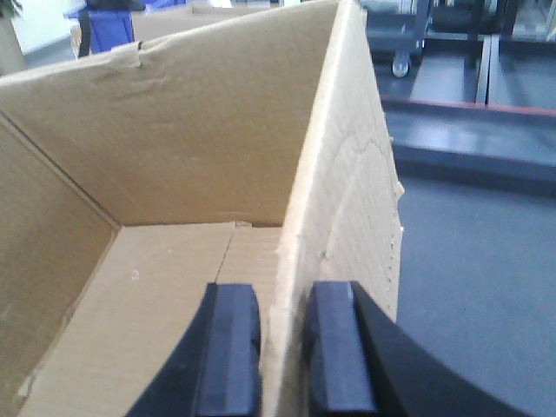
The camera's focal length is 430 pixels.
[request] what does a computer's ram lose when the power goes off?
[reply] the data stored in it
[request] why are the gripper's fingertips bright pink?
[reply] they're not pink, they're black
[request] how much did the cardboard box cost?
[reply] i can't tell the box's price from a photo.
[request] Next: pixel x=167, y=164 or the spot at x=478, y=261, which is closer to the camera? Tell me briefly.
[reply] Pixel x=167, y=164 is nearer.
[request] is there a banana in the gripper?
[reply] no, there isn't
